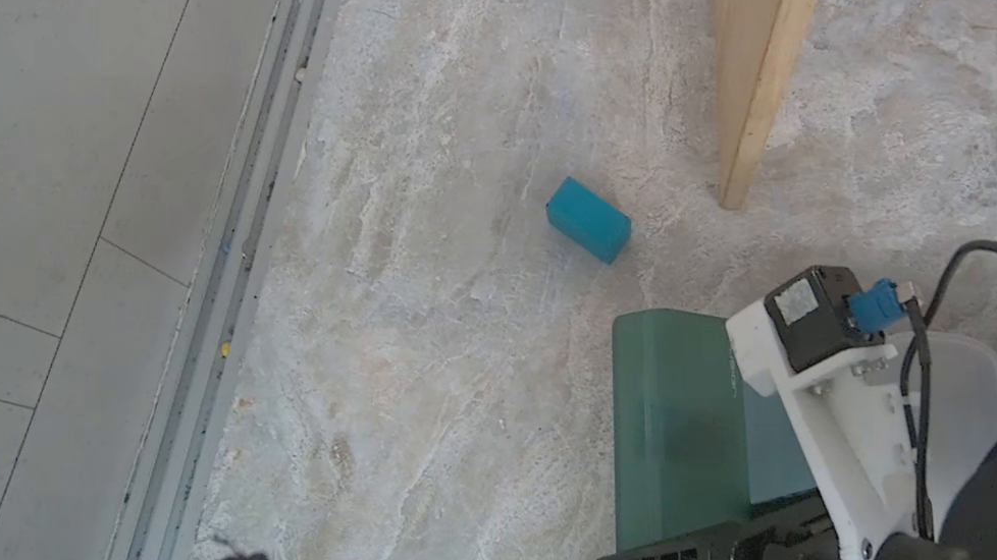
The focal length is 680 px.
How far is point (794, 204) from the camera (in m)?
0.44
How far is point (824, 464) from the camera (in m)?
0.22
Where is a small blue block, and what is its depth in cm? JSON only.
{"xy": [585, 215], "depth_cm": 42.5}
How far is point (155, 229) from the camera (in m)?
0.45
